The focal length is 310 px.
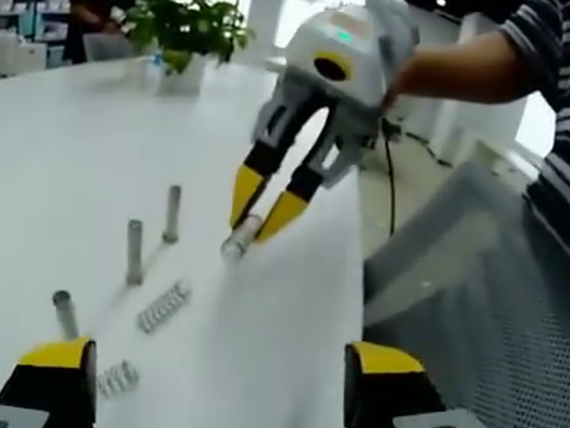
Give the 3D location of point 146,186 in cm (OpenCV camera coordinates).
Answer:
(-17.4, -3.5, 36.3)

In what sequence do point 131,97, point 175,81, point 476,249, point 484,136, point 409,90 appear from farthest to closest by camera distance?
point 484,136
point 175,81
point 131,97
point 409,90
point 476,249

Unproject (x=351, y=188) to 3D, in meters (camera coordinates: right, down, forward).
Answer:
(0.115, -0.041, 0.523)

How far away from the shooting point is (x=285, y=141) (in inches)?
9.24

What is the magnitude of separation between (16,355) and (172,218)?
184 mm

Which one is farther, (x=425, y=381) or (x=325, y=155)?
(x=325, y=155)

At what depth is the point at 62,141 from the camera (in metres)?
0.407

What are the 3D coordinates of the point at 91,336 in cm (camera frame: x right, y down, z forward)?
(-13.2, 9.0, 17.8)

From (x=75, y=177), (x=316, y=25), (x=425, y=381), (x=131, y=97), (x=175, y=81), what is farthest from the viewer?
(x=175, y=81)

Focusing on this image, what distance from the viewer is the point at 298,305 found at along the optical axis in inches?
10.64

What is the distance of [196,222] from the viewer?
32.9cm

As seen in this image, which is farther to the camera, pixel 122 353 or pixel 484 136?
pixel 484 136

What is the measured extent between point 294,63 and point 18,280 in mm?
280

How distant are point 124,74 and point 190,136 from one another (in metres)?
0.692

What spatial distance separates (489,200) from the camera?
9.90 inches

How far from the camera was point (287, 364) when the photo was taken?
0.214 metres

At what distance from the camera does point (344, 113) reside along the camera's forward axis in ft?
0.736

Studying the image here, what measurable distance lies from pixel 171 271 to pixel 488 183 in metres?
0.311

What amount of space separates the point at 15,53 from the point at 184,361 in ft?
9.679

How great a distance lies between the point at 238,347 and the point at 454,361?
172mm

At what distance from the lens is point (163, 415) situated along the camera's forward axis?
0.498 ft

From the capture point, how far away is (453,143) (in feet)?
13.420

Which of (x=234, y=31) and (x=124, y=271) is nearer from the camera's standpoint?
(x=124, y=271)
